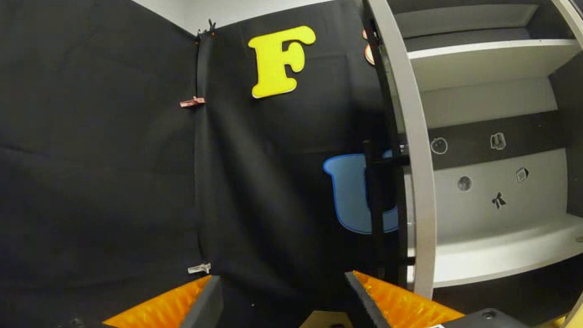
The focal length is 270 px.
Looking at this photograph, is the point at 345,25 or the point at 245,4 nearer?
the point at 345,25

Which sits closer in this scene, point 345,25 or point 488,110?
point 488,110

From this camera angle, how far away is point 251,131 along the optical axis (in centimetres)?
100.0

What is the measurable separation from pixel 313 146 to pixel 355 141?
15.0 cm

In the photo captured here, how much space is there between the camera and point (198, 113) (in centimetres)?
101.3

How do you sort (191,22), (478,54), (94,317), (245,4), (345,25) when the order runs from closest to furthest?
(478,54) → (94,317) → (345,25) → (245,4) → (191,22)

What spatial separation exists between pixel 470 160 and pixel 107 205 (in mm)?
1003

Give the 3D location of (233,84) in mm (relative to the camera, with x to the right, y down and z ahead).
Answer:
(-233, -368, 1025)

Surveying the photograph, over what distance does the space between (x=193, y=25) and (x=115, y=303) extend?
174.7 cm

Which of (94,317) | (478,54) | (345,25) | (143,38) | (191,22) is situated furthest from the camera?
(191,22)

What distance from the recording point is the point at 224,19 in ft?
4.352

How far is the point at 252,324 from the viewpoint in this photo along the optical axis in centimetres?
98.9

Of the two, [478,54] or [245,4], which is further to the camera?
[245,4]

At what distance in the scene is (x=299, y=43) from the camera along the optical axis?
963mm

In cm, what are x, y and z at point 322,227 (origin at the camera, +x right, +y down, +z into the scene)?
(11.3, 26.0, 94.2)

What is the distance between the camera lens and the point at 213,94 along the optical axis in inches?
40.55

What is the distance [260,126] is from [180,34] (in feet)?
1.982

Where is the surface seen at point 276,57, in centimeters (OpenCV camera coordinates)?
(-5.6, -47.9, 98.4)

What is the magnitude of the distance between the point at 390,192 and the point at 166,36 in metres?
1.099

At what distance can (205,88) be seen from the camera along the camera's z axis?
1033 mm

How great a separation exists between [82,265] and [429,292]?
2.543ft

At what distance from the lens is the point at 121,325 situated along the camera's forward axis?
0.240ft

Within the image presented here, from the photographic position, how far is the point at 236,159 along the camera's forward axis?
3.257 ft
